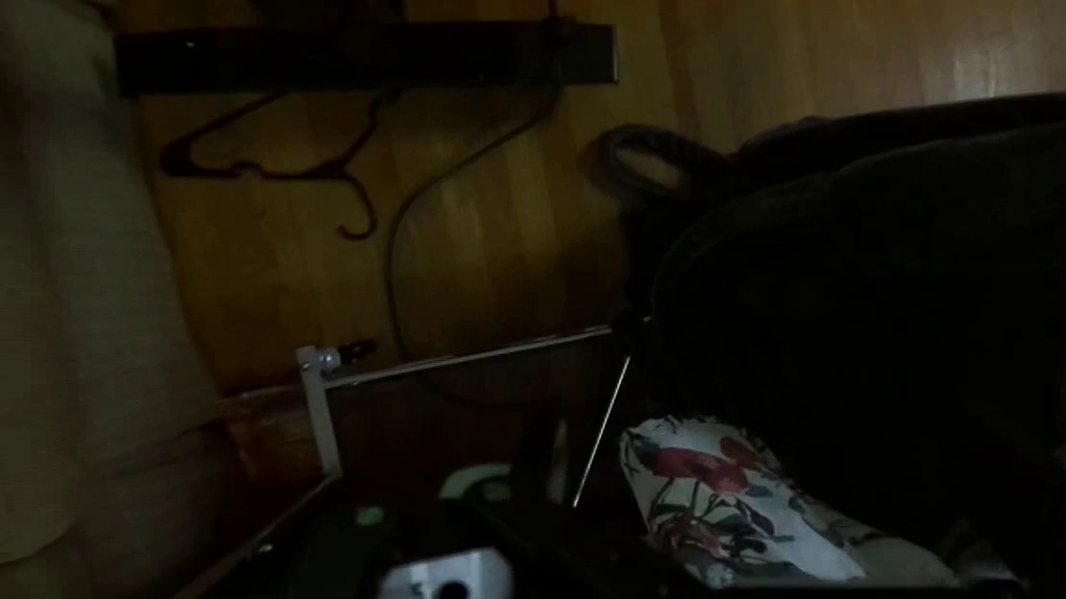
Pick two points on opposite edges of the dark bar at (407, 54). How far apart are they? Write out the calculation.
Real span ~ 67.1 cm
Edges: (117, 63), (616, 49)
Apparent span = sqrt((616 - 117)**2 + (63 - 49)**2) = 499 px
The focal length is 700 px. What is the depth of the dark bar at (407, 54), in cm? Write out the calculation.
Depth = focal length * real span / apparent span = 700 * 67.1 / 499 = 94.1 cm
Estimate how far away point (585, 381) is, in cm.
108.0
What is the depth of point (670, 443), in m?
0.442
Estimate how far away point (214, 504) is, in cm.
97.1
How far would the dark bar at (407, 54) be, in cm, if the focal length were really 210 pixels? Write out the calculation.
Depth = focal length * real span / apparent span = 210 * 67.1 / 499 = 28.2 cm
